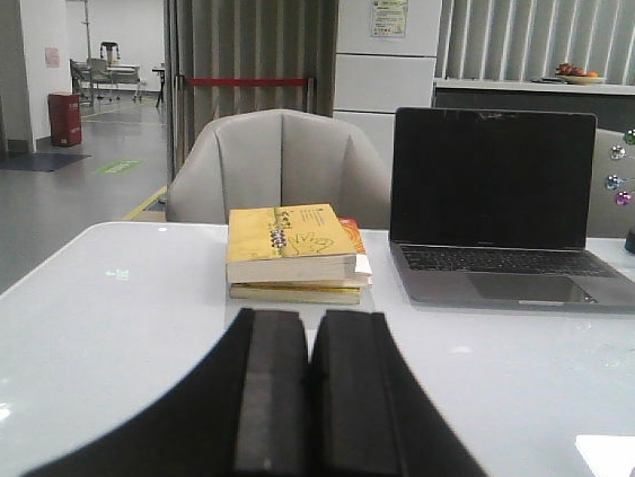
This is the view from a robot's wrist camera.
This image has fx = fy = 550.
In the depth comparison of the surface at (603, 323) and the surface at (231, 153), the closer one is the surface at (603, 323).
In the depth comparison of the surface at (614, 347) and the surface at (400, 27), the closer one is the surface at (614, 347).
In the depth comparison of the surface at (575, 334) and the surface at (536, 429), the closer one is the surface at (536, 429).
